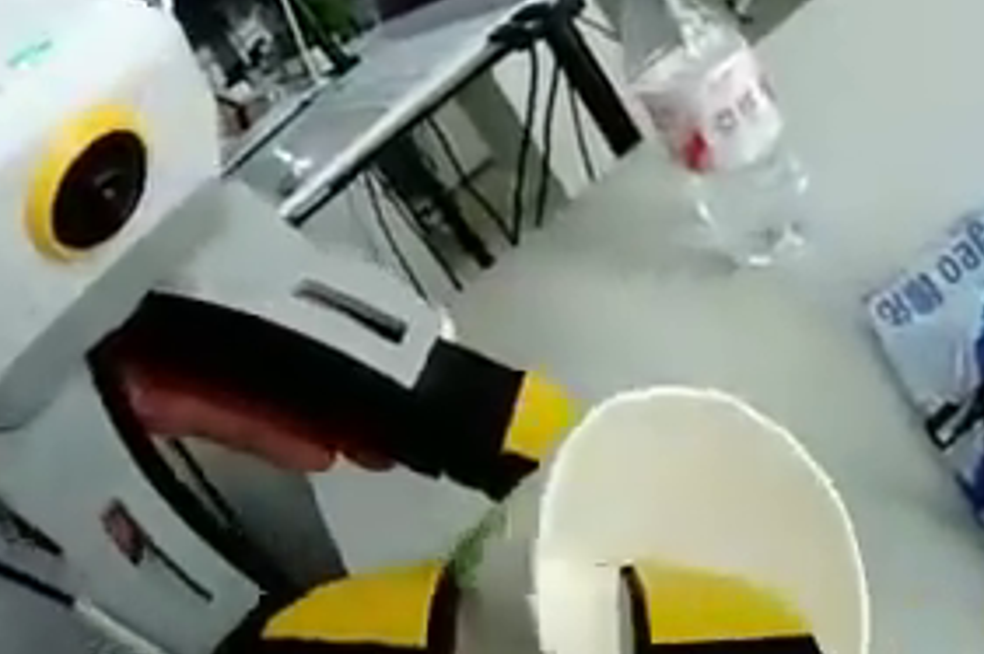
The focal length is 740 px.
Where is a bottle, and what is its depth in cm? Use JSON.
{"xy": [688, 64], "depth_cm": 31.9}
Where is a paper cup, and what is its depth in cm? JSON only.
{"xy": [681, 477], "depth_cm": 11.6}
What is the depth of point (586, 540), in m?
0.11
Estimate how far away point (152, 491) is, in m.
0.12
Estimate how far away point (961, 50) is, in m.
0.42
